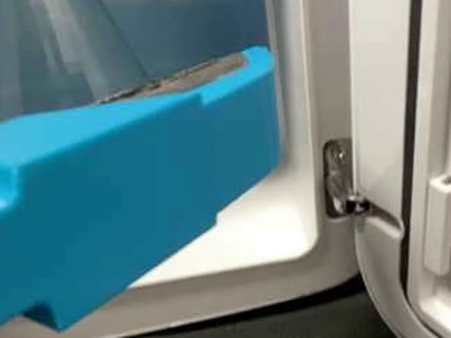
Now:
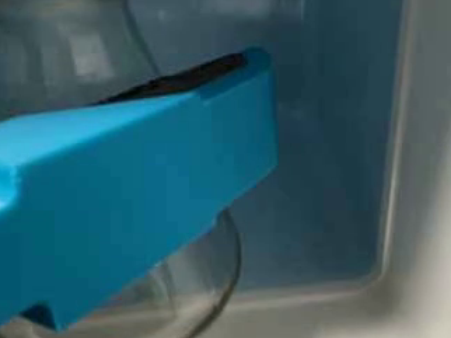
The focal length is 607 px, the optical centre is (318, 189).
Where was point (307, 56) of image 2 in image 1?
[235, 7]
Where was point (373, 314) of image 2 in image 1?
[276, 171]
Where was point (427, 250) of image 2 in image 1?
[292, 105]
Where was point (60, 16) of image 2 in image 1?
out of view
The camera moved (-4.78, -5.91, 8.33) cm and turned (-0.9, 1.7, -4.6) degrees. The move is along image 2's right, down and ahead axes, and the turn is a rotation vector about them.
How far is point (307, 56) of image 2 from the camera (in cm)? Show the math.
Match in image 1: (235, 7)
Lens distortion: small
Without the rotation = (235, 7) rotated by (0.9, -1.7, 4.6) degrees = (232, -11)
Disparity in x = 232 - 307 = -75 px
Pixels from centre = 232 - 318 = -86 px
Depth = (focal length * move right - pixels from centre * move ahead) / disparity = (607 * (-4.78) - (-86) * 8.33) / (-75) = (-2901.46 - (-716.38)) / (-75) = -2185.08 / (-75) = 29.1 cm
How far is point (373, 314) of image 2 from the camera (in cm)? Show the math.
Match in image 1: (276, 171)
Lens distortion: small
Without the rotation = (276, 171) rotated by (0.9, -1.7, 4.6) degrees = (260, 157)
Disparity in y = 157 - 314 = -157 px
Pixels from centre = 157 - 189 = -32 px
Depth = (focal length * move down - pixels from centre * move ahead) / disparity = (607 * (-5.91) - (-32) * 8.33) / (-157) = (-3587.37 - (-266.56)) / (-157) = -3320.81 / (-157) = 21.2 cm
